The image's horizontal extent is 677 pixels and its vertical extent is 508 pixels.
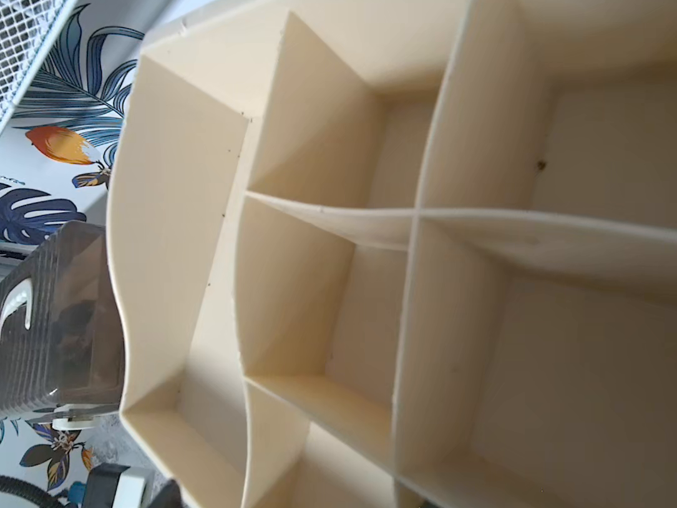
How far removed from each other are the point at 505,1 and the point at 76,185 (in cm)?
64.6

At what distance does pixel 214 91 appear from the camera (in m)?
0.19

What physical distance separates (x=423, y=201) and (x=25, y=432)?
0.89 m

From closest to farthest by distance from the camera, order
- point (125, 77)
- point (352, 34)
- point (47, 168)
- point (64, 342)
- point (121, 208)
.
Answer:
point (352, 34) < point (121, 208) < point (64, 342) < point (125, 77) < point (47, 168)

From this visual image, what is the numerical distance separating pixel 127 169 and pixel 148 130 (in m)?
0.02

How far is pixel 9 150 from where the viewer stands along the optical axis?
0.50 metres

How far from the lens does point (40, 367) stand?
0.39m

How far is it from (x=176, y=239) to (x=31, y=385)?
331 mm

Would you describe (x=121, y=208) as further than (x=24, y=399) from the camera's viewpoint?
No

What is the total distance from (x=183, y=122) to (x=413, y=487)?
0.17 m

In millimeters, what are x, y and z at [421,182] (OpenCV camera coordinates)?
(17, -14, 92)

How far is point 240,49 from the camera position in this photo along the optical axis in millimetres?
152

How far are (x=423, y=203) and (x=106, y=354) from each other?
0.40 metres

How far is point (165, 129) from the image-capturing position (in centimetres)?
18.6

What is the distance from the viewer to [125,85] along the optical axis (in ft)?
1.44

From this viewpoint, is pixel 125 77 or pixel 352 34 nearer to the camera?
pixel 352 34

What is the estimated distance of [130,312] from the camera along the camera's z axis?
187 millimetres

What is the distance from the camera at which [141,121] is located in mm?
179

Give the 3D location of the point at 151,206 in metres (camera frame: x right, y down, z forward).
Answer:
(-0.086, -0.020, 0.186)

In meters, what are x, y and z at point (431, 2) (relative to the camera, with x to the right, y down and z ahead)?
(0.023, -0.058, 0.108)

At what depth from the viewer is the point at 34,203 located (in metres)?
0.62

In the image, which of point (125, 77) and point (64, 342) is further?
point (125, 77)

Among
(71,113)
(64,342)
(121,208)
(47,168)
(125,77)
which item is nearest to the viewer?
(121,208)
